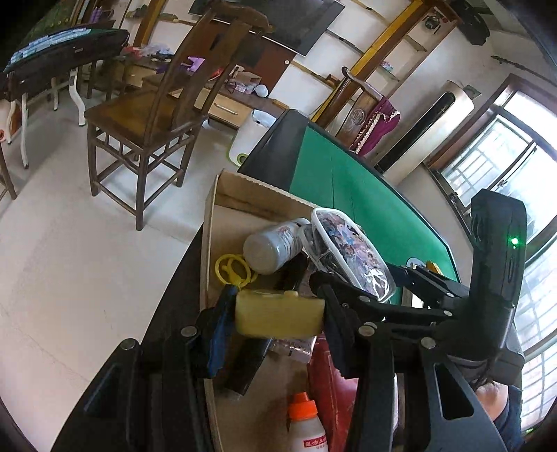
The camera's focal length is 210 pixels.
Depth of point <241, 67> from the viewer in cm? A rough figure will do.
158 centimeters.
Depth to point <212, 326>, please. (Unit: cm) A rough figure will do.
8 centimeters.
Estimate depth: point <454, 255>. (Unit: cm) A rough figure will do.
121 centimeters.
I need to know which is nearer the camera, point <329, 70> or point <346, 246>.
Point <346, 246>.
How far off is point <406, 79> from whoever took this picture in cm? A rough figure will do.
131 centimeters.
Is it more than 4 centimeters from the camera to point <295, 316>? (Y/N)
Y.
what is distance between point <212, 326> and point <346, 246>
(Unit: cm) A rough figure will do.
13 centimeters.
